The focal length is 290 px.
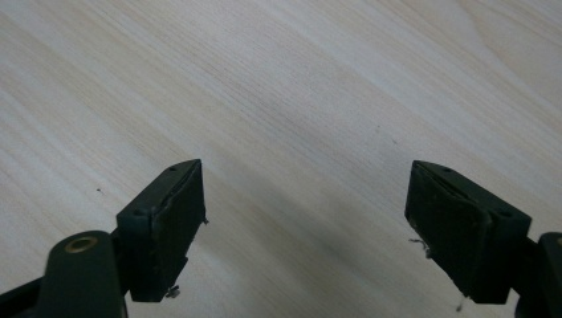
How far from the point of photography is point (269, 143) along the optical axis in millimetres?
136

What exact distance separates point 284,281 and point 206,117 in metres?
0.083

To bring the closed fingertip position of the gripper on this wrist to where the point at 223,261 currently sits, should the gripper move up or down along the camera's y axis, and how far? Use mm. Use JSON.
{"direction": "down", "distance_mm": 39}

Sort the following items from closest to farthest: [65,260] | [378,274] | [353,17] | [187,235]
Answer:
[65,260], [187,235], [378,274], [353,17]

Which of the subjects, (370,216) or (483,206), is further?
(370,216)

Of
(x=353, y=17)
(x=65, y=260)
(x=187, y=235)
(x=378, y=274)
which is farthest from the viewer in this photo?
(x=353, y=17)

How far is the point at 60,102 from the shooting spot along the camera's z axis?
137 mm

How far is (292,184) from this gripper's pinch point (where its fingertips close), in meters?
0.022

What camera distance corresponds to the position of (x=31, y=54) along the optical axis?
0.141 meters

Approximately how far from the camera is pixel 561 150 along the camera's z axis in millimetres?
138

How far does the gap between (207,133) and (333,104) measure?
0.203 feet

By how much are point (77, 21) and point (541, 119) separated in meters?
0.236

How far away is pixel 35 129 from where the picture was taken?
0.443 ft

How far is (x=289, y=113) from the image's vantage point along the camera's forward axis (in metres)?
0.139

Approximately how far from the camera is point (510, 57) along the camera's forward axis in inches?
5.75

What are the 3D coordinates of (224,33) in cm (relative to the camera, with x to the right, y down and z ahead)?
(-2.8, -6.3, 14.5)

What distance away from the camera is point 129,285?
0.066 m

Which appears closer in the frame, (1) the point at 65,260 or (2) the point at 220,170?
(1) the point at 65,260

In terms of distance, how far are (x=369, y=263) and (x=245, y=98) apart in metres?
0.095

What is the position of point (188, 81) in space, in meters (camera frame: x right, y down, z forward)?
(-0.045, -0.038, 0.140)

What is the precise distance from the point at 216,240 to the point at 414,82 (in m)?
0.121

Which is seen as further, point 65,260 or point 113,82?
point 113,82

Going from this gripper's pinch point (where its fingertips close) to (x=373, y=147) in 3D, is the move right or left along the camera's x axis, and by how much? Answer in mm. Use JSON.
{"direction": "right", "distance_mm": 35}

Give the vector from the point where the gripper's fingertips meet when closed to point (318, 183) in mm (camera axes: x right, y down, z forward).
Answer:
(9, 5, 21)

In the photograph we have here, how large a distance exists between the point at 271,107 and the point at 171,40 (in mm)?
61

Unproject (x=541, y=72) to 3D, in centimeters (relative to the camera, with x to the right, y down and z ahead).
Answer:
(13.2, -4.4, 14.5)

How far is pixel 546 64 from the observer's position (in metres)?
0.146
